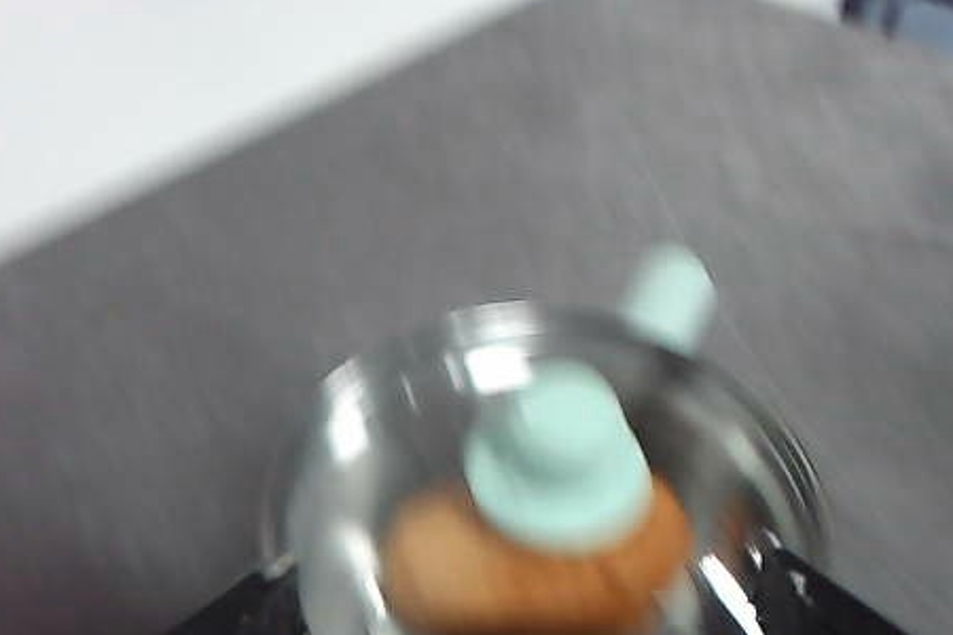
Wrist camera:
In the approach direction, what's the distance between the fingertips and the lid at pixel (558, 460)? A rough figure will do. Estimated 11 cm.
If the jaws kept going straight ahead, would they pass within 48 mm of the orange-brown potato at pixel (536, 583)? Nope
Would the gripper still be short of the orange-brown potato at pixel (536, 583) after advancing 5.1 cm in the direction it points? Yep
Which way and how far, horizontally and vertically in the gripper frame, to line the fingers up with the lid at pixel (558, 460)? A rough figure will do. Move 1 cm right and 4 cm down.
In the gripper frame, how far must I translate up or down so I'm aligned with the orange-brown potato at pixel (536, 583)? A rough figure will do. Go 8 cm down.
